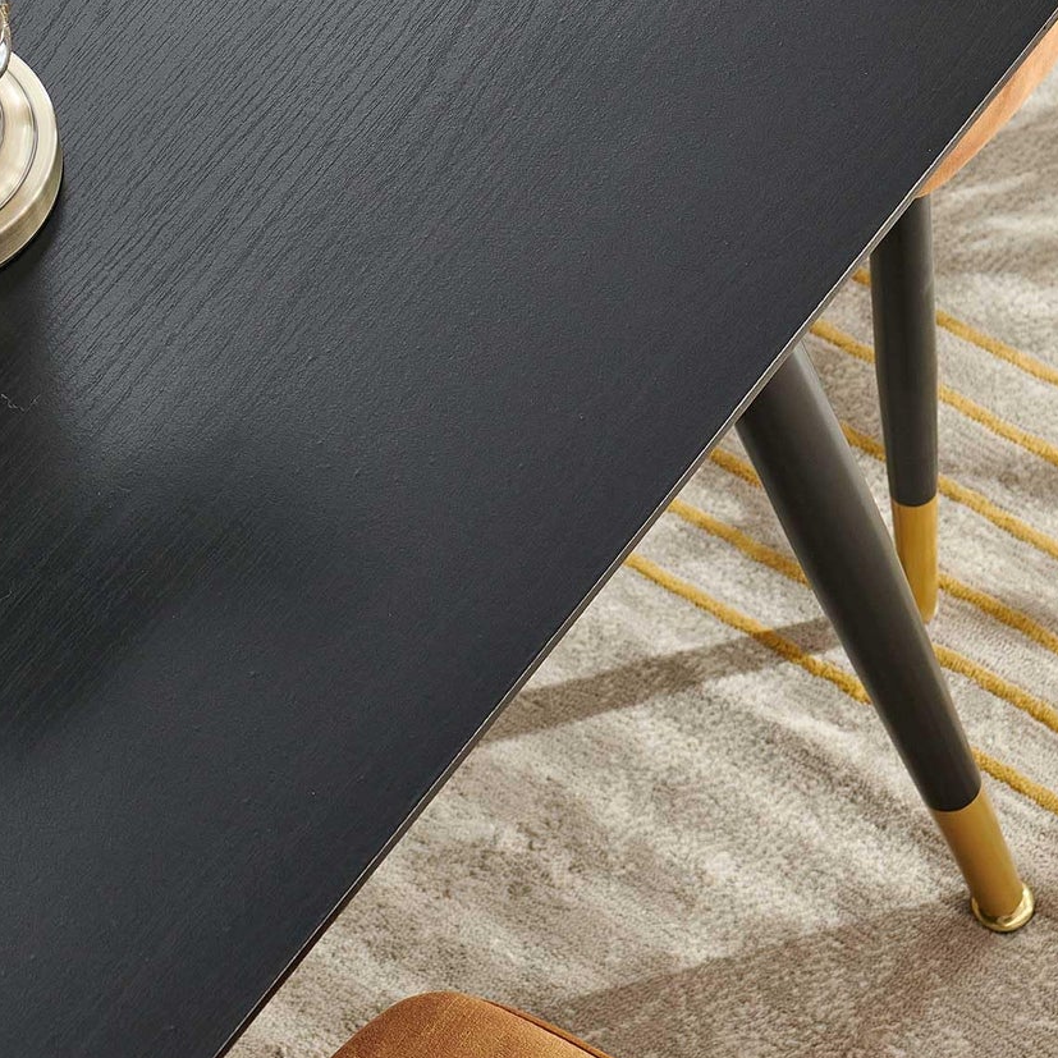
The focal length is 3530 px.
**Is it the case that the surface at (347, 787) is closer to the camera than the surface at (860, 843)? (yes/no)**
yes

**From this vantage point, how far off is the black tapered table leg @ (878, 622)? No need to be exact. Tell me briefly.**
Looks like 2.0m.

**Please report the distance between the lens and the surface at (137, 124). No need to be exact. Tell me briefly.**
The surface at (137, 124) sits about 1.8m away.

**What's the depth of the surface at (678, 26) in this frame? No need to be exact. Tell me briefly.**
I'd estimate 1.8m.

